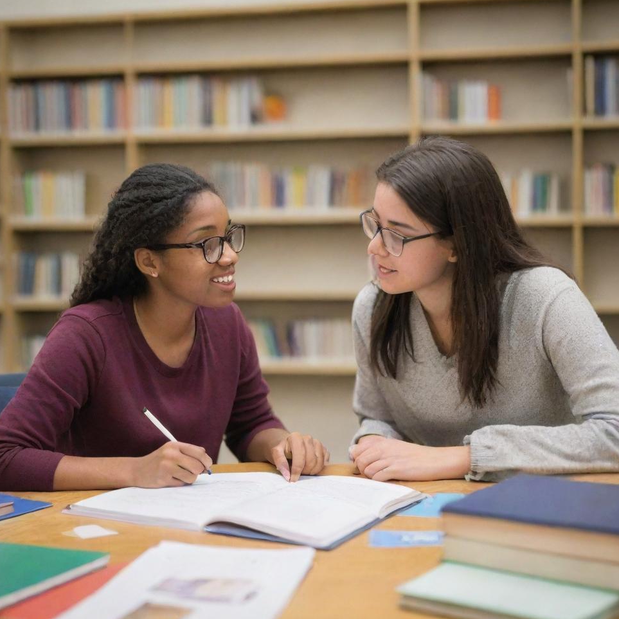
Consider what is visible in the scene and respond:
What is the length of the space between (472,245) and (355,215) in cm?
240

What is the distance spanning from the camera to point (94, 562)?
942 mm

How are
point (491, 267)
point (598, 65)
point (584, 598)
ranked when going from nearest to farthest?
point (584, 598)
point (491, 267)
point (598, 65)

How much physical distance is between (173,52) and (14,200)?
3.83 ft

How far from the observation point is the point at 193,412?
173cm

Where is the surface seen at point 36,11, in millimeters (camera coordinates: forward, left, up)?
(4371, 1487, 1624)

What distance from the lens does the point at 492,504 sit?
88cm

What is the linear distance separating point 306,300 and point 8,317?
5.21ft

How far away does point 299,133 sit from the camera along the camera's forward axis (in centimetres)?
398

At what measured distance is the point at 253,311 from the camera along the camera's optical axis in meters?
4.32

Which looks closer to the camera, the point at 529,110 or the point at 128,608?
the point at 128,608

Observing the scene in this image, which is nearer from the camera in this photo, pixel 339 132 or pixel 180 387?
pixel 180 387

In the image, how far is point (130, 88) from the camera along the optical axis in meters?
4.11

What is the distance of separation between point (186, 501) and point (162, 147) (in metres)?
3.35

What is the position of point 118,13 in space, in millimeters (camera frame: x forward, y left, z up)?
(4212, 1002, 1555)

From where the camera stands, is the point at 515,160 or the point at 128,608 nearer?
the point at 128,608

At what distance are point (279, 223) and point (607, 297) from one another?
1700 mm

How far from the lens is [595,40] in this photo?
12.8 feet

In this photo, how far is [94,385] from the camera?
5.26 feet

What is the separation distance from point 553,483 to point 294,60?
3.34 metres

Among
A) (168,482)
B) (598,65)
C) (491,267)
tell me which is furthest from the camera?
(598,65)

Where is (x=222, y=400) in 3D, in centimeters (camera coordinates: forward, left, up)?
(180, 20, -21)

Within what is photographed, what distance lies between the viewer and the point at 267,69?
4171 mm
